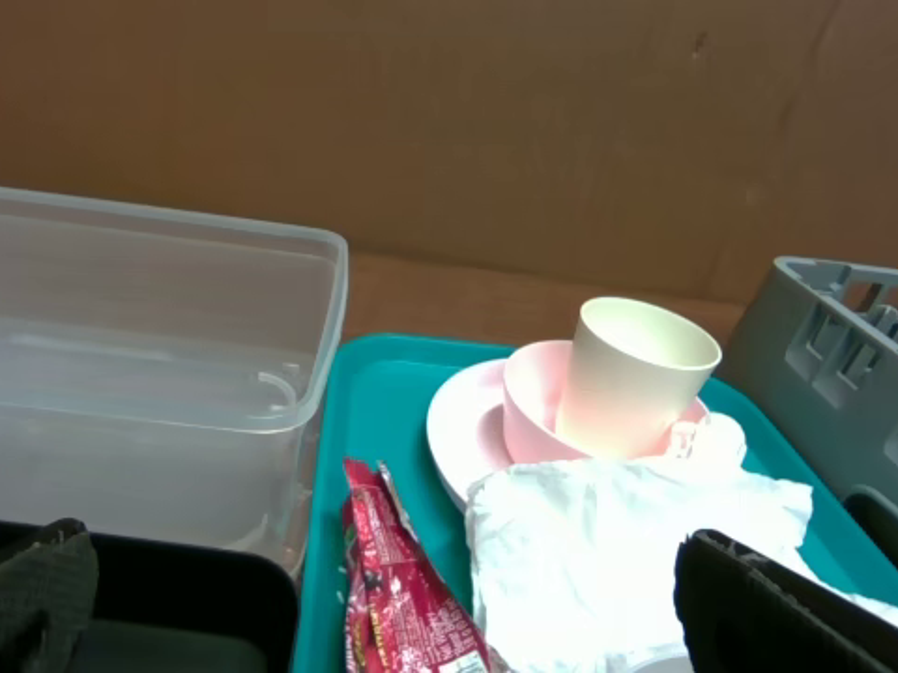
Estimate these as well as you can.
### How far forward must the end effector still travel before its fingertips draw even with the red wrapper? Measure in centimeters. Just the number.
10

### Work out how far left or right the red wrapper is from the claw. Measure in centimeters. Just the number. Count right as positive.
1

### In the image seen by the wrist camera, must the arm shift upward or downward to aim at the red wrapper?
down

